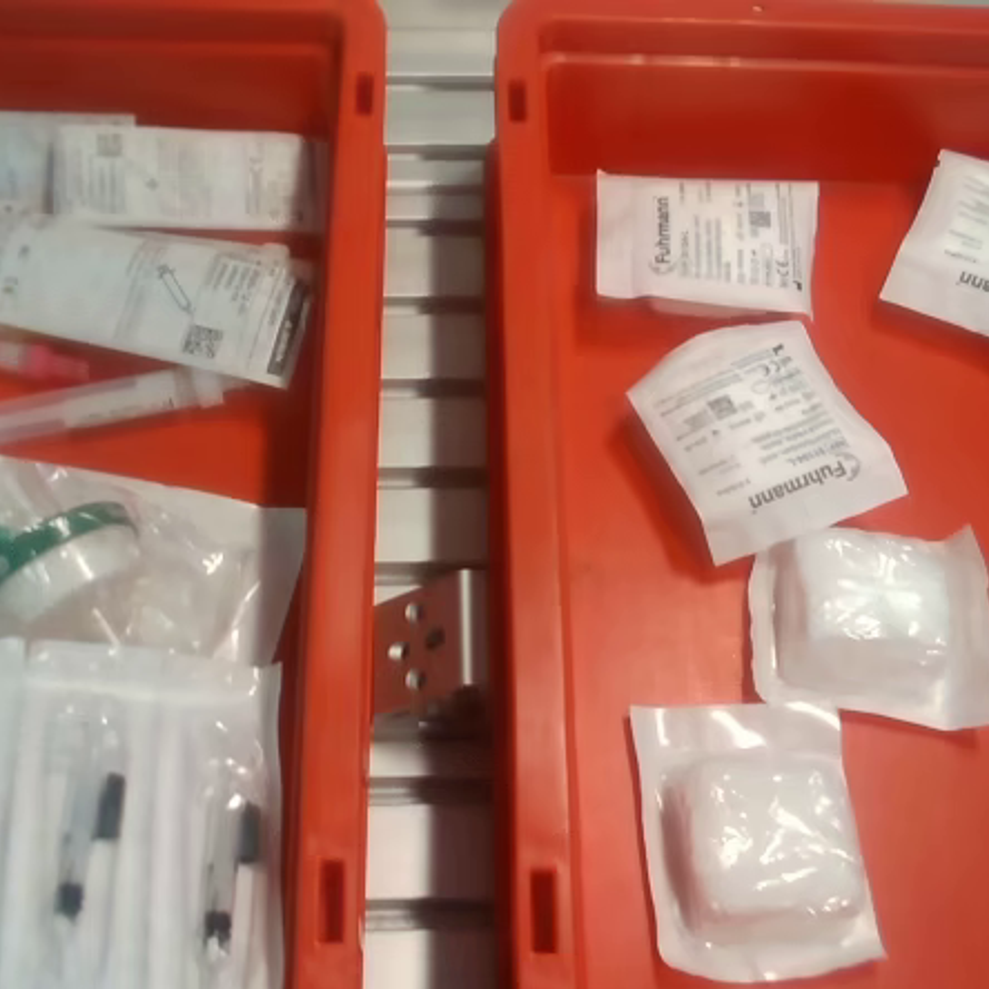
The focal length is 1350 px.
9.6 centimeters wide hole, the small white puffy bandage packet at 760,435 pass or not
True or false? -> True.
